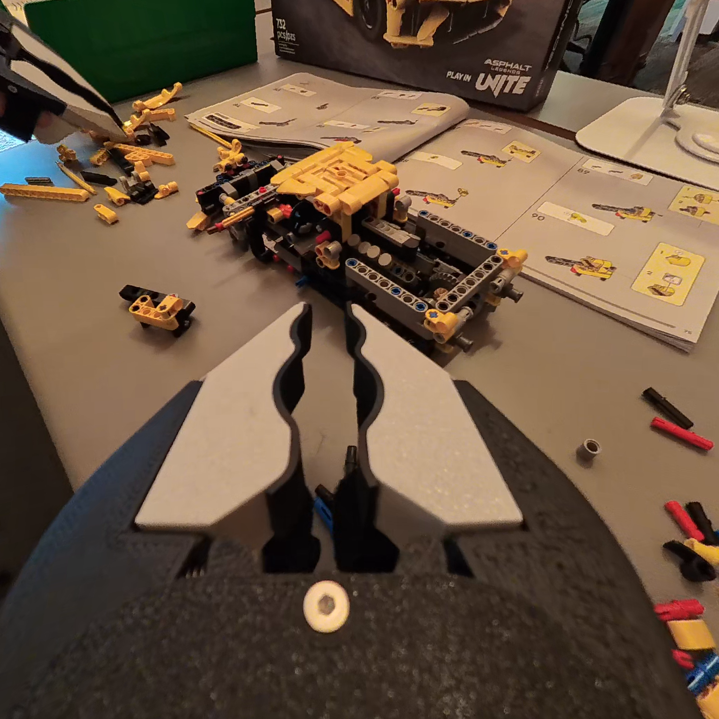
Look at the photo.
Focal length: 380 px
1. Estimate how far from the lens the half-built car near 351,233 is.
22.7 cm.
2. What's the camera depth reading for the point at 403,406?
8.9 cm.
3. I'd like the distance from the camera to the point at 364,206.
22.7 cm.
4. For this image, determine the depth of the point at 161,343.
22.4 cm.
5. Give me the depth of the point at 287,200.
26.0 cm.
6. hey which is further back, the point at 150,528 or the point at 625,322
The point at 625,322.
7. How far is the point at 616,148 from me, looking through this camera?
37.1 cm.
8. Measure the half-built car near 351,233 to the point at 616,148, straight line.
31.3 cm.
